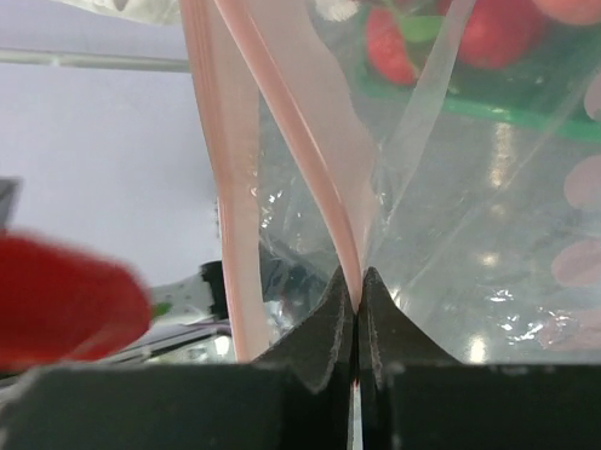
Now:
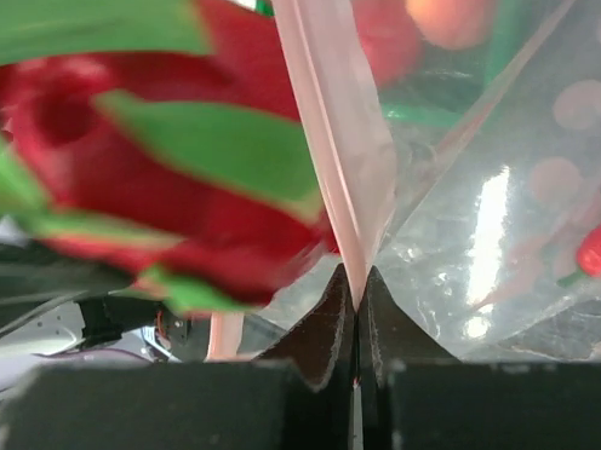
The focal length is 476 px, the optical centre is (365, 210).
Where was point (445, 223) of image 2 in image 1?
[568, 240]
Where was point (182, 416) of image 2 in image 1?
on the gripper
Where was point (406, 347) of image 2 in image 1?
on the gripper
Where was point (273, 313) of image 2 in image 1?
hidden
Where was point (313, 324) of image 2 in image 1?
on the gripper
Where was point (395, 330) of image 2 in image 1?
on the gripper
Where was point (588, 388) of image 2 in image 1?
on the gripper
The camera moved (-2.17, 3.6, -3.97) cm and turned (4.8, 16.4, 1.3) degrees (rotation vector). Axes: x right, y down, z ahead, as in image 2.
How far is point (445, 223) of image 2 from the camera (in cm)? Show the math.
Same point in image 1: (568, 240)
Lens distortion: small
With the camera's turn undone = (568, 240) rotated by (-4.8, -16.4, -1.3) degrees = (423, 274)
Parallax in y = 274 - 223 = 51 px
Pixels from centre = 274 - 210 = 64 px
Depth = (focal length * move down - pixels from centre * move ahead) / parallax = (476 * 3.6 - 64 * (-3.97)) / 51 = (1713.6 - (-254.08)) / 51 = 1967.68 / 51 = 38.6 cm
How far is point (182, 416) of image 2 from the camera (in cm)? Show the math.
Same point in image 1: it moves with the camera, so can't triangulate
Depth: about 3.2 cm
